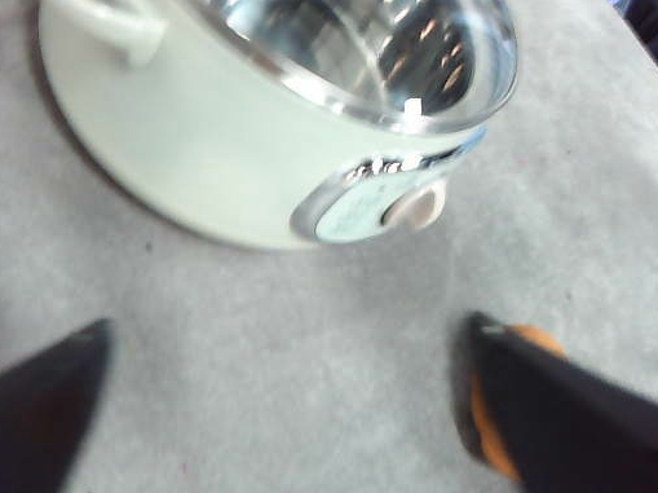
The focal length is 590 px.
[request] tool tip to the pot near 215,137, distance please
Use cm.
[reply] Approx. 13.9 cm.
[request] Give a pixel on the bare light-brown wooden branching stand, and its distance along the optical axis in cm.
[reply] Not visible.
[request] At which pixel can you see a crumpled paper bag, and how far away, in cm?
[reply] Not in frame.
